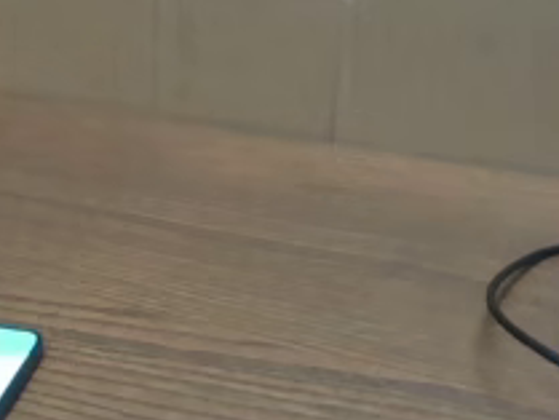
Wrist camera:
The surface at column 399, row 287: more than 250 mm from the lens or not? Reply YES or NO.
=> YES
Please report the distance between the lens and the surface at column 68, row 362. Measure in mm. A rough figure will do. Just the number.
=> 411
At what distance from the camera does the surface at column 244, row 314 appear, in mm? A rough figure will do. Just the number.
=> 454
What distance separates the surface at column 228, row 36 from the camera, in mm? A rough figure will do. Just the number.
=> 655
Camera distance of the surface at column 351, row 49, in mm? A rough figure will do. Just the number.
=> 628
